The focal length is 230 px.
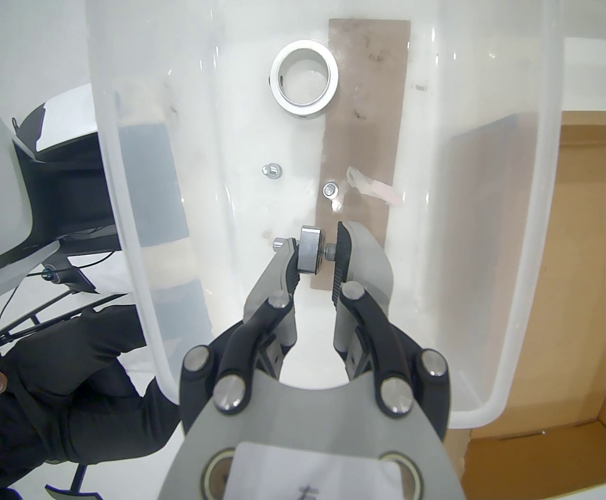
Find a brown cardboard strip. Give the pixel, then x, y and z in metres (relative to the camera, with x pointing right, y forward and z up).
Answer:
(369,95), at (0.044, 0.169, 0.109)

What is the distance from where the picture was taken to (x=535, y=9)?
80mm

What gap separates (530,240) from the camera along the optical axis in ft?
0.310

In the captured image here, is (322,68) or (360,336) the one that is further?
(322,68)

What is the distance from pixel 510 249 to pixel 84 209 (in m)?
0.811

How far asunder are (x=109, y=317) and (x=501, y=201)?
88.9 centimetres

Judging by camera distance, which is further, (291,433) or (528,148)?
(528,148)

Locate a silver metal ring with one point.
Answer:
(304, 77)

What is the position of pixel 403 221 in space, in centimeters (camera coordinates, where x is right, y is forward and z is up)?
(7.8, 18.9, 1.5)

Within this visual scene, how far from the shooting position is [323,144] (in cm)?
18.1

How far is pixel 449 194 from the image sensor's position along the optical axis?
170 mm

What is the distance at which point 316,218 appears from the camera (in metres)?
0.196

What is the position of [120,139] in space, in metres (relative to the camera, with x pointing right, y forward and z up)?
(-0.090, 0.101, 0.048)

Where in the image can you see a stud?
(309,254)

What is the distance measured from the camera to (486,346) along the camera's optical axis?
0.124 meters

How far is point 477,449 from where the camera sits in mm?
221

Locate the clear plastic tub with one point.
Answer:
(520, 237)

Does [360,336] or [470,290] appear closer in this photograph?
[360,336]

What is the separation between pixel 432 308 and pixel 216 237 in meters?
0.205

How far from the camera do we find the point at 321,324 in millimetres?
221

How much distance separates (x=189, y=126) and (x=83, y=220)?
615mm
